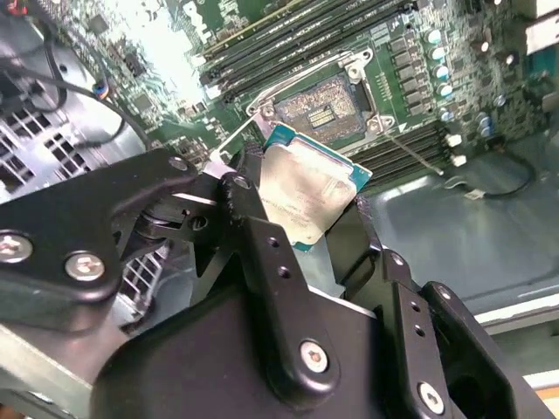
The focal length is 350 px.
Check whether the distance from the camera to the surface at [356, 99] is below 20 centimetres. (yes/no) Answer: No
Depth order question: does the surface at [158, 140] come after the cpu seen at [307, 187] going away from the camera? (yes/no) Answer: Yes
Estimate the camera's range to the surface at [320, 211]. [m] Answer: Approx. 0.150 metres
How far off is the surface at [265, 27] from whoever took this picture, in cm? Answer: Approx. 23.6 centimetres
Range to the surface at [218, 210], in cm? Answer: Approx. 10.4 centimetres
